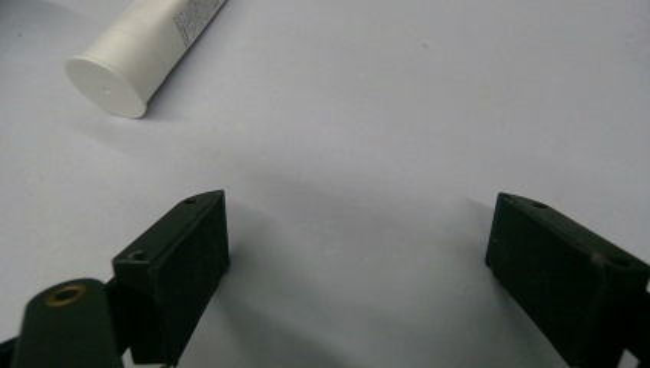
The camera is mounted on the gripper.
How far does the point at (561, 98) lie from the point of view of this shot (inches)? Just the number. 5
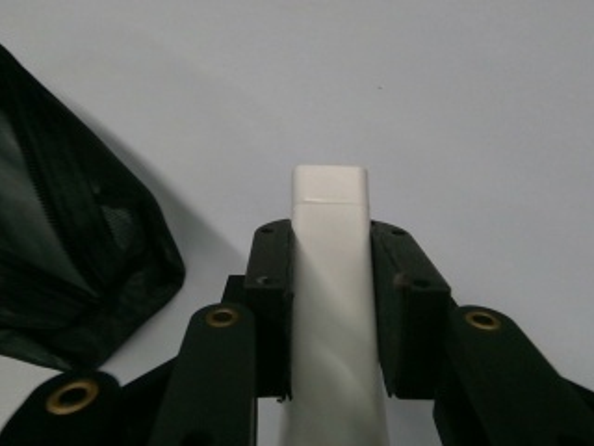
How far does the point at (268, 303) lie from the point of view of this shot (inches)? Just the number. 3
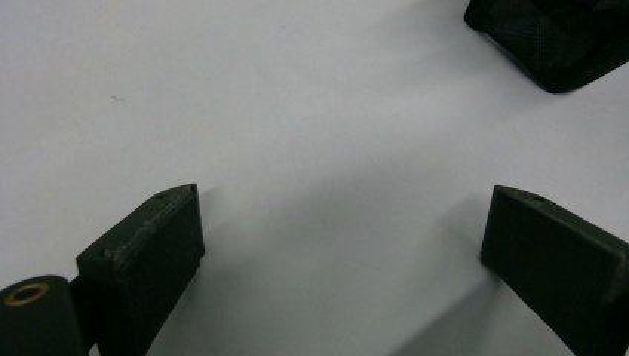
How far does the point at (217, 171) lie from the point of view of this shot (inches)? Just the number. 4
